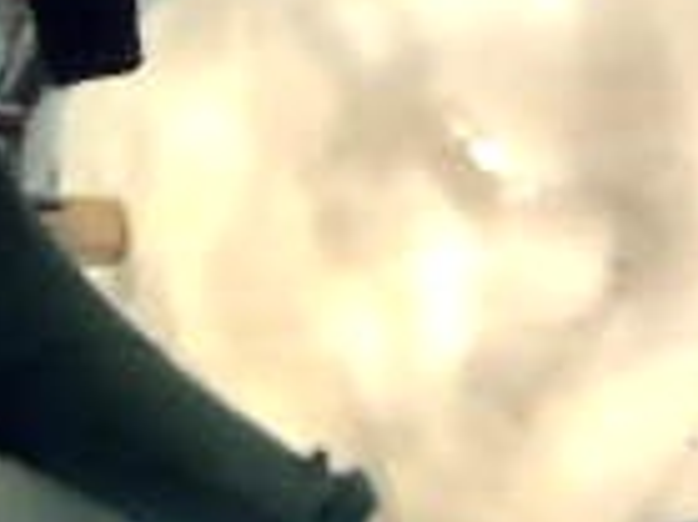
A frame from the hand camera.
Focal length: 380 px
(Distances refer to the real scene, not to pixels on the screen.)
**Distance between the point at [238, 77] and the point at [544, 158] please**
About 37.0 cm

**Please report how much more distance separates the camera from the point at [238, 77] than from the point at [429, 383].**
About 10.0 cm

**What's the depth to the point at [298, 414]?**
About 43.9 cm

